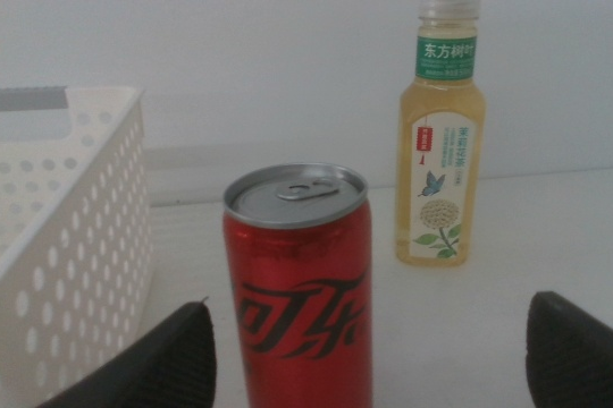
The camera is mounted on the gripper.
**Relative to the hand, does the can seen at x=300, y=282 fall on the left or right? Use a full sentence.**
Horizontally, the can seen at x=300, y=282 is offset from the gripper to the left.

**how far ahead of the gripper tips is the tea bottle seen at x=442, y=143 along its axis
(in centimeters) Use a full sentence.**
Moving straight along its axis, the tool tip reaches the level of the tea bottle seen at x=442, y=143 after 23.9 cm.

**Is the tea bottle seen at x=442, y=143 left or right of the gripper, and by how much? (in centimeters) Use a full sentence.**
For the fingers to line up with the tea bottle seen at x=442, y=143, the hand should shift 5.8 cm to the right.

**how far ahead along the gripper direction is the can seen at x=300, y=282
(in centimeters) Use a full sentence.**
Moving straight along its axis, the tool tip reaches the level of the can seen at x=300, y=282 after 5.3 cm.

